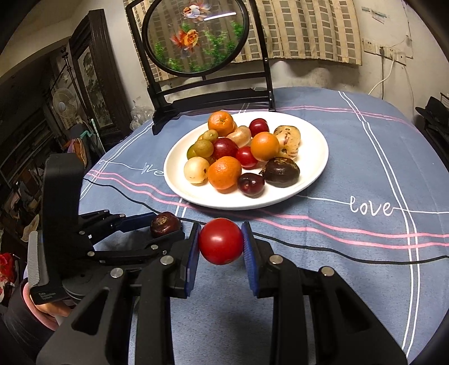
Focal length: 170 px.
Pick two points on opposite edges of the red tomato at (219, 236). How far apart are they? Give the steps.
True size ≈ 3.2 cm
Opposite edges: (215, 218), (226, 264)
Size in pixels = √((226 - 215)² + (264 - 218)²) = 47 px
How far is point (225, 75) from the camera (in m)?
0.896
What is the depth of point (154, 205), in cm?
24.8
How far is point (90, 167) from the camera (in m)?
1.505
